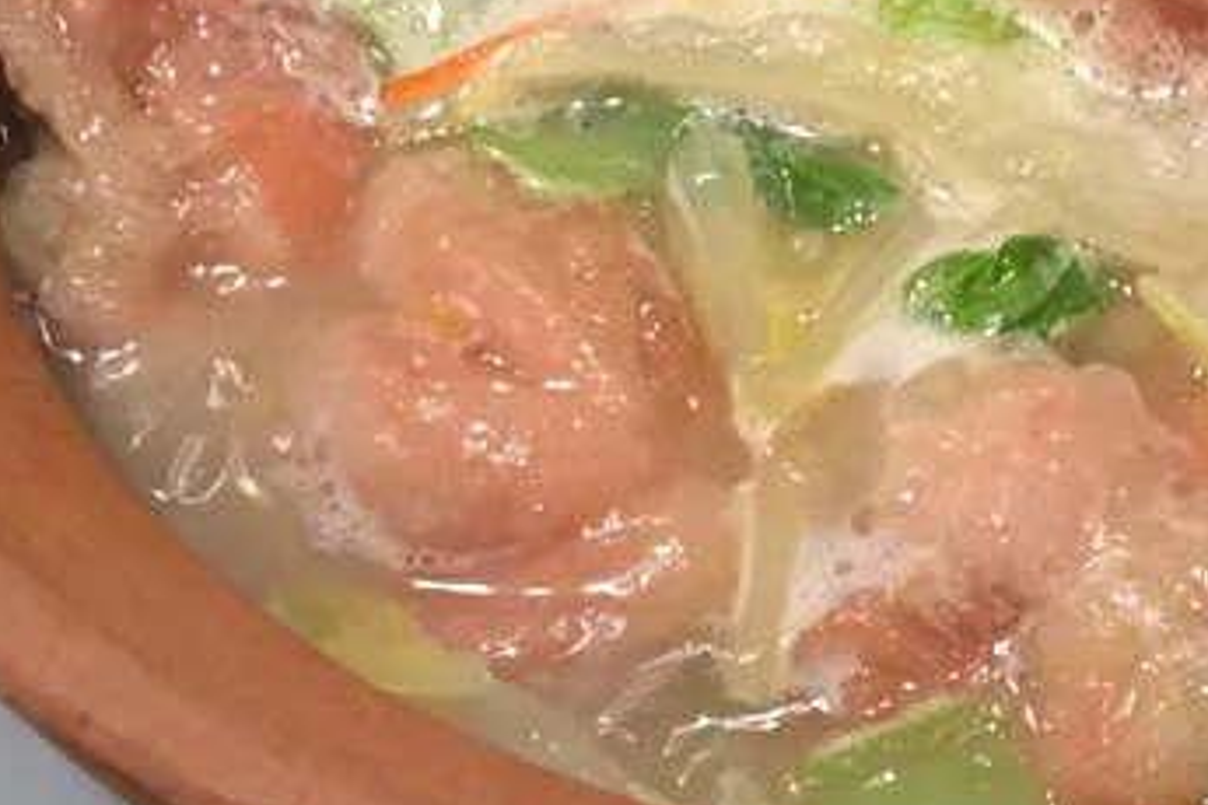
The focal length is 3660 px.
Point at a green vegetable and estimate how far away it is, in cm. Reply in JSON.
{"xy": [649, 138], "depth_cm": 30.9}
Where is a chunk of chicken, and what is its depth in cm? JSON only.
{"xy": [1069, 593], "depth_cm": 27.0}
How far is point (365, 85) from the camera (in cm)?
31.6
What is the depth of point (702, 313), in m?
0.299
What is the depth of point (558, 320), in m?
0.285
